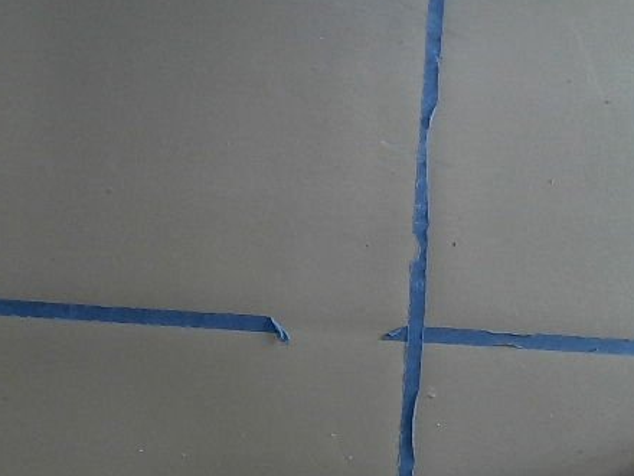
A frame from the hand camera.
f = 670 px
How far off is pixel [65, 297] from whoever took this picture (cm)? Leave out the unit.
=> 40.5
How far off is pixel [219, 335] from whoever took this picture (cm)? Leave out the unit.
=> 40.4
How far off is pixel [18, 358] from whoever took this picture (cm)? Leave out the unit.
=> 40.1
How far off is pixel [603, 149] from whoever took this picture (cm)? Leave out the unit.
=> 42.0
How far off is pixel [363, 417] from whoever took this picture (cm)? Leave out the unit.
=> 40.1
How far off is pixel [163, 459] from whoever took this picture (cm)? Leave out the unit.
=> 39.7
